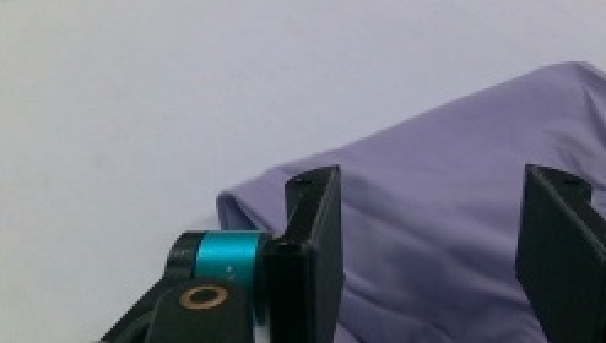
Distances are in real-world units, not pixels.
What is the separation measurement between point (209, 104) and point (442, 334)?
134 millimetres

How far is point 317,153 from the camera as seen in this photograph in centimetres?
21.1

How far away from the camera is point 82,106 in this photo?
21.7 centimetres

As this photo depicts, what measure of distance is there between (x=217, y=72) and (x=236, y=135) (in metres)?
0.041

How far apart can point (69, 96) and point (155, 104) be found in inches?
1.21

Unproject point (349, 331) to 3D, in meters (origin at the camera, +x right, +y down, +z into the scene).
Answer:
(0.014, 0.047, 0.154)

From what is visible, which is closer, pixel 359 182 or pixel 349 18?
pixel 359 182

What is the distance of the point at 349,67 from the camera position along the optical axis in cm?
25.6

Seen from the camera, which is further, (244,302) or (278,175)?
(278,175)

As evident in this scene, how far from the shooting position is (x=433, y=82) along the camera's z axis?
256mm

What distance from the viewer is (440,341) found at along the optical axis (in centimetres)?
13.8

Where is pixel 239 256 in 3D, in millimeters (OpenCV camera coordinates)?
(-9, 13, 83)

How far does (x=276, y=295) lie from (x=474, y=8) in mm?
288

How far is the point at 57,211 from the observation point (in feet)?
0.592

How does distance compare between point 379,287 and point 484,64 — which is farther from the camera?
point 484,64

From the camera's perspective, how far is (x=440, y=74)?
0.857 feet

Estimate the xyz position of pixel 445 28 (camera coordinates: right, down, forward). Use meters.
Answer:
(0.080, -0.080, 0.295)

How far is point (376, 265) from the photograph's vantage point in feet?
0.528

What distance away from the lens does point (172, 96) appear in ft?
0.742

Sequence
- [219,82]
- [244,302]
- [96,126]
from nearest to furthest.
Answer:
1. [244,302]
2. [96,126]
3. [219,82]

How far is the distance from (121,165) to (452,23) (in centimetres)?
19.8

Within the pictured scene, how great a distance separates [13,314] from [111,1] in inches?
6.57

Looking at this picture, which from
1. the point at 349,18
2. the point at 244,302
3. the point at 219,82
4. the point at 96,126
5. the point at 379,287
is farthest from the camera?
the point at 349,18
